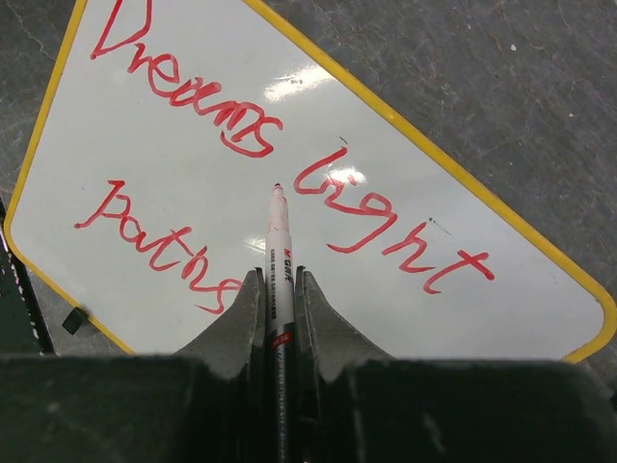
the depth at point (186,239)?
A) 39.9 centimetres
B) 27.9 centimetres
B) 27.9 centimetres

the depth at point (297,19)?
A) 160.9 centimetres
B) 67.7 centimetres
C) 104.4 centimetres
D) 43.9 centimetres
D) 43.9 centimetres

the depth at point (153,288)?
A) 30.3 centimetres
B) 81.7 centimetres
C) 18.5 centimetres
D) 49.8 centimetres
A) 30.3 centimetres

the depth at point (144,289)?
A) 19.9 centimetres
B) 8.3 centimetres
C) 12.9 centimetres
D) 30.7 centimetres
D) 30.7 centimetres

the depth at point (505,315)?
A) 10.9 centimetres
B) 23.5 centimetres
B) 23.5 centimetres

